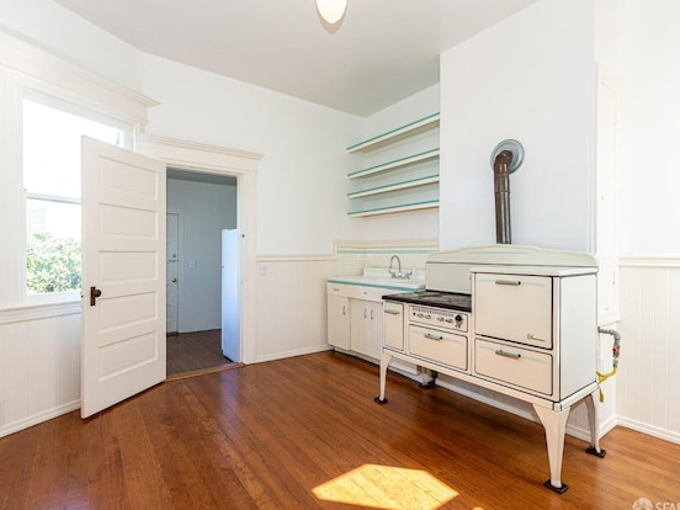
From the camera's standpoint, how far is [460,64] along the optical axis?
316cm

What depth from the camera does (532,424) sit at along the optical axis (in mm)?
2581

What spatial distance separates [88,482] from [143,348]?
1.32m

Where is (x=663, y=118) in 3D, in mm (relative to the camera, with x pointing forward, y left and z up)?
(2455, -2146, 905)

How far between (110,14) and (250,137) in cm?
156

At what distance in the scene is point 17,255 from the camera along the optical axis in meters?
2.30

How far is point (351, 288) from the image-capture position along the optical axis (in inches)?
157

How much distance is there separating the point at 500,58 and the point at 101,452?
158 inches

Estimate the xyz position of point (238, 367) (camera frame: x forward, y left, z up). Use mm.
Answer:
(3698, 1105, -1220)

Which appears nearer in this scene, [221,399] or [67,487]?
[67,487]

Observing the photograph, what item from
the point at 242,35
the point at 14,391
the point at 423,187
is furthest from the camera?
the point at 423,187

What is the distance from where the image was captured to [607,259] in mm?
2486

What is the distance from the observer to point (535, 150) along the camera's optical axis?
268 cm

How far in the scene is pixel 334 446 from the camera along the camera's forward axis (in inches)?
88.0

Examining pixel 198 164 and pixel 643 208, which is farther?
pixel 198 164

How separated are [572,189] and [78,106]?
12.3 feet

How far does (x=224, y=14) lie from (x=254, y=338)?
3.04 meters

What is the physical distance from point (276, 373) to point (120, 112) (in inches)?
111

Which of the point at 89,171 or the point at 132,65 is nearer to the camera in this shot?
the point at 89,171

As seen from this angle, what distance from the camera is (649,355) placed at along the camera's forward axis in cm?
250

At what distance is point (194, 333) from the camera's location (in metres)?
5.47

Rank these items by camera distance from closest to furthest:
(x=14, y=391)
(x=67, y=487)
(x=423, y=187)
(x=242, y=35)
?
(x=67, y=487) → (x=14, y=391) → (x=242, y=35) → (x=423, y=187)

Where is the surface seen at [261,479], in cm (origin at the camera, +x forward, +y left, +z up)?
(189, 44, -124)
